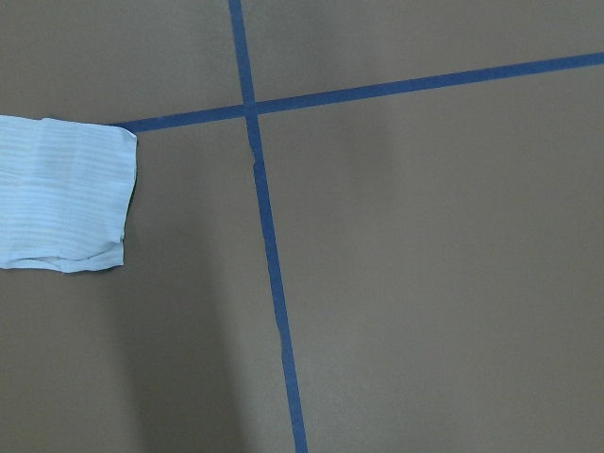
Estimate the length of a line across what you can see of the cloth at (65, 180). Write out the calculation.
Physical span ≈ 12.1 cm
Opposite edges: (60, 270), (69, 122)
Span in the image = √((69 - 60)² + (270 - 122)²) = 148 px
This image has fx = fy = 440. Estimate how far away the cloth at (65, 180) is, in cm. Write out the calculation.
Distance = focal length × physical span / span in the image = 440 × 12.1 / 148 = 36.0 cm
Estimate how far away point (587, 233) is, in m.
0.366
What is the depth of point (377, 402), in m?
0.362
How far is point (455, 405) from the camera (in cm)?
36.3
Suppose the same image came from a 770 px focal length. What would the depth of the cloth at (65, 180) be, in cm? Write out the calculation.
Distance = focal length × physical span / span in the image = 770 × 12.1 / 148 = 63.0 cm
